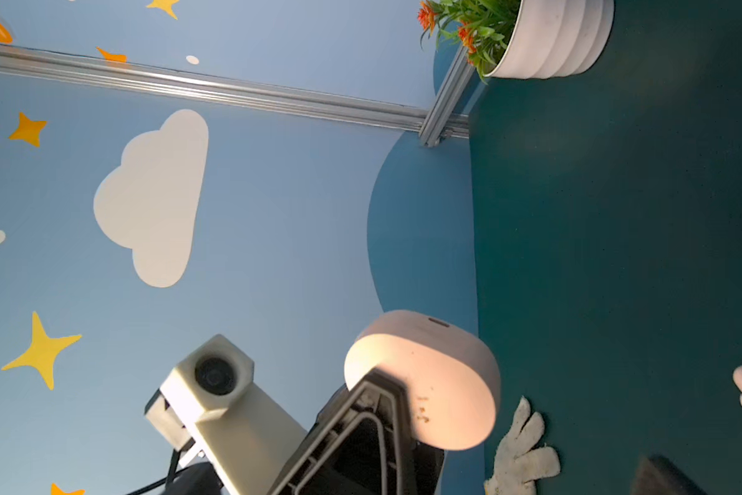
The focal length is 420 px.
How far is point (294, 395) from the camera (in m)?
0.699
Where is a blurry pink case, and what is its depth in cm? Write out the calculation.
Pixel: (436, 353)
Opposite edges: (367, 328), (494, 422)
Apparent size = √((494 - 367)² + (422 - 328)²) = 158 px
True size ≈ 5.4 cm
Distance = focal length · true size / apparent size = 420 · 5.4 / 158 = 14.4 cm
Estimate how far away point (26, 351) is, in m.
0.624
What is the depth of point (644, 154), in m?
0.394
